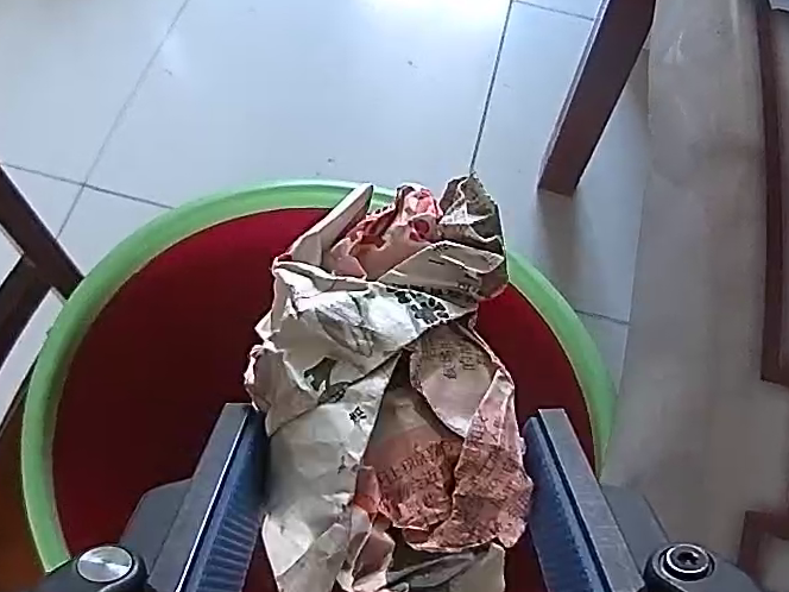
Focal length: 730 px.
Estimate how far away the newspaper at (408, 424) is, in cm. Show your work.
Real span: about 3.8 cm
Endpoints: (271, 439), (513, 414)
Span in pixels = sqrt((513 - 271)^2 + (439 - 414)^2) = 243 px
Depth = focal length * real span / span in pixels = 730 * 3.8 / 243 = 11.4 cm
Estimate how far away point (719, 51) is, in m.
0.286
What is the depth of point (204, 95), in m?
1.183
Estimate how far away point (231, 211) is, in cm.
31.7
